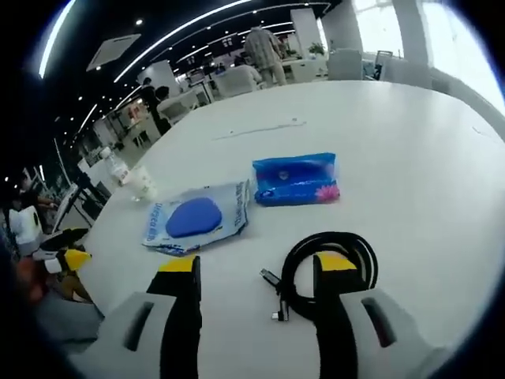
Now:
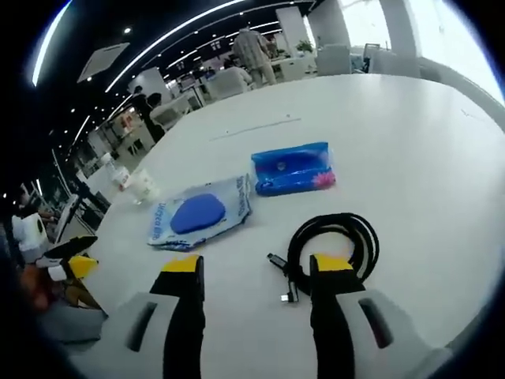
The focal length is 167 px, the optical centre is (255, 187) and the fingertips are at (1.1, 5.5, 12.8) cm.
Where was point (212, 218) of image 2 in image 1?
[208, 224]
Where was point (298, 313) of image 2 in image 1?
[289, 329]
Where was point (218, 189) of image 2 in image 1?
[216, 193]
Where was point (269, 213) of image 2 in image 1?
[266, 224]
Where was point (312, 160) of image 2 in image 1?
[316, 171]
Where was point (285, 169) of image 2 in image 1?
[288, 178]
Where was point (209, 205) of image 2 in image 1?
[206, 210]
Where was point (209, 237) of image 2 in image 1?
[203, 244]
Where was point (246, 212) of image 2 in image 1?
[242, 222]
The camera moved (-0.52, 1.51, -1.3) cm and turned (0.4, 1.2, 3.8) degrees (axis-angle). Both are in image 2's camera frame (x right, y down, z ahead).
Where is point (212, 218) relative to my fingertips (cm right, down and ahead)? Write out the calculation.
In image 1: (208, 224)
Lens distortion: too large to triangulate
Depth by eye ≈ 25.7 cm
Right of the camera ≈ -6.8 cm
Down from the camera ≈ 5.0 cm
Offset = (right, down, depth) - fingertips = (-6.8, 5.0, 25.7) - (1.1, 5.5, 12.8) = (-7.9, -0.5, 12.9) cm
If I closed now, would that point be between the fingertips? no
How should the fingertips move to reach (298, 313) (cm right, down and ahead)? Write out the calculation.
In image 1: (289, 329)
Lens distortion: too large to triangulate
Depth by eye ≈ 13.4 cm
Right of the camera ≈ 4.5 cm
Down from the camera ≈ 13.2 cm
Offset = (right, down, depth) - fingertips = (4.5, 13.2, 13.4) - (1.1, 5.5, 12.8) = (3.4, 7.7, 0.6) cm
If I closed now, would that point be between the fingertips? no
